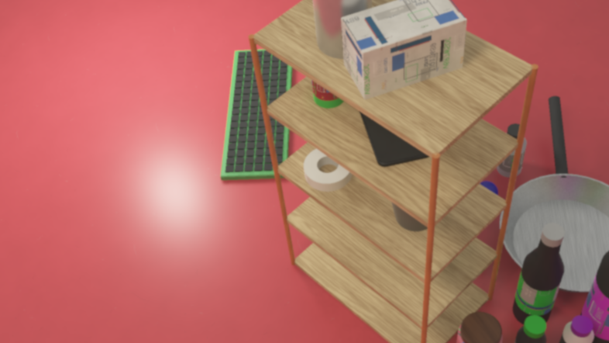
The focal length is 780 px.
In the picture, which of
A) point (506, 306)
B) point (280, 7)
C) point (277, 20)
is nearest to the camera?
point (277, 20)

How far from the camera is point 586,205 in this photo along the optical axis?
140.9 centimetres

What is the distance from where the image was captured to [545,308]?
1228 mm

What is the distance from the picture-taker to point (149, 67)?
1.745 m

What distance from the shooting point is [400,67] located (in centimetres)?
87.1

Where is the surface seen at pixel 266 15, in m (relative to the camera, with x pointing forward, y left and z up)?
(1.820, 0.088, 0.362)

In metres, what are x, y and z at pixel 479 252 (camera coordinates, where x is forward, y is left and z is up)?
(1.209, -0.269, -0.125)

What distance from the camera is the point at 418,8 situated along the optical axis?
871 millimetres

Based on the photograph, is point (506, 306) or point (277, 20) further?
point (506, 306)

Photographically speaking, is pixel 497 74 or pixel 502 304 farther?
pixel 502 304

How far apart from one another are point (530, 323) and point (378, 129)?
372 mm

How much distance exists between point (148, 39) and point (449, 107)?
109.6cm

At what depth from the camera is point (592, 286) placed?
1.173m

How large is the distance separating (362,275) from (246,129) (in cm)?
49.5

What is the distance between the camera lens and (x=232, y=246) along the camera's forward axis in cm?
142.5

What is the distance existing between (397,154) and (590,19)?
932mm

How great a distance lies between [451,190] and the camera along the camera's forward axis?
0.964 metres
